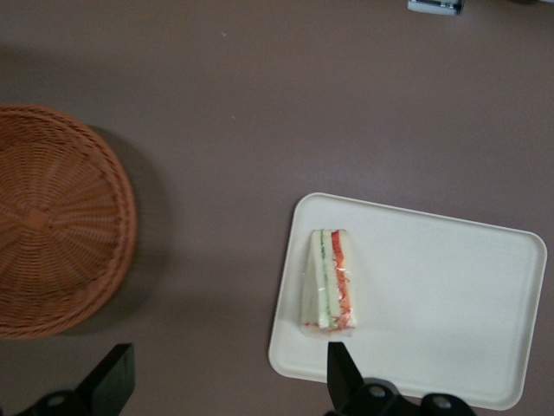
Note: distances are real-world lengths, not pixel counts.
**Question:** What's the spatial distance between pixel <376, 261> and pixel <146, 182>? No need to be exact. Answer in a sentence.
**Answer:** That's roughly 347 mm.

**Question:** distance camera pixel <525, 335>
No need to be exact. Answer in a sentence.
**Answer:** It's roughly 493 mm from the lens.

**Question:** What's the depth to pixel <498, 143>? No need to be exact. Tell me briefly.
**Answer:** About 495 mm from the camera.

